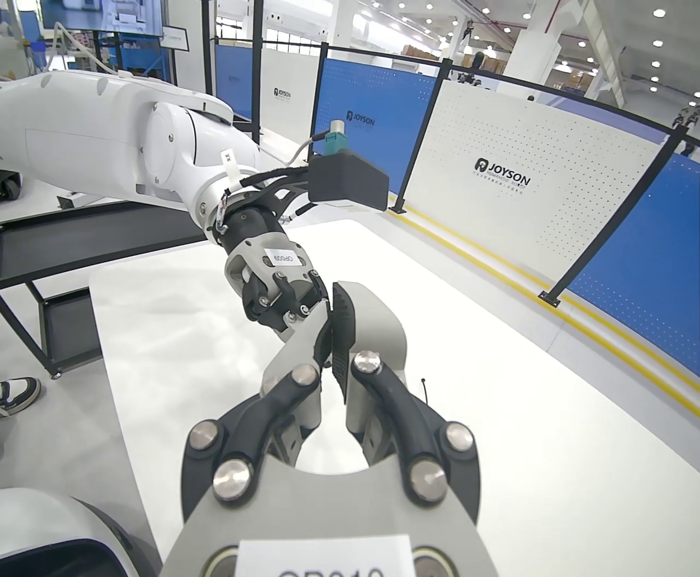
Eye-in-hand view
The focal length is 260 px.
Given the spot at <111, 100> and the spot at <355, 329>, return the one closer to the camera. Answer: The spot at <355, 329>.
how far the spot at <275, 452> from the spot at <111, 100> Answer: 314 mm.
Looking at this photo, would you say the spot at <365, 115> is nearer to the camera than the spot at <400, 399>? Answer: No.
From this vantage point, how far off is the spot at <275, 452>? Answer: 70 mm.
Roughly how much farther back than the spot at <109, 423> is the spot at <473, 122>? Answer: 875 mm.
